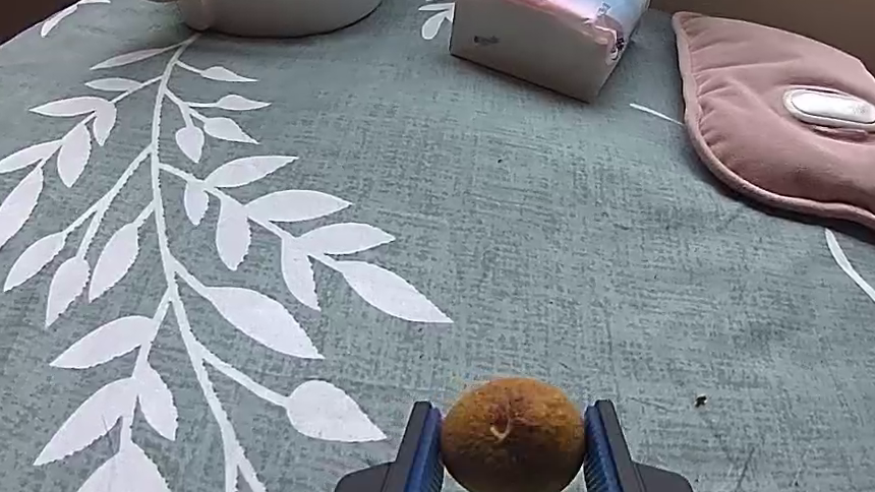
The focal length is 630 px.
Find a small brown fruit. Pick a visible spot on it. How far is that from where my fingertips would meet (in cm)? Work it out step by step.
Where the fingertips would meet: at (511, 423), depth: about 13.1 cm
Small brown fruit: at (510, 440), depth: about 10.7 cm
Ahead = object depth - fingertip depth = 10.7 - 13.1 = -2.4 cm
Right of the fingertips: about 0.0 cm
Down from the fingertips: about -0.3 cm
Distance = sqrt(ahead^2 + right^2 + down^2) = sqrt((-2.4)^2 + 0.0^2 + (-0.3)^2) = 2.4 cm
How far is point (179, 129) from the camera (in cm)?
24.3
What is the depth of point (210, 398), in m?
0.158
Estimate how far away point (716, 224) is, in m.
0.265
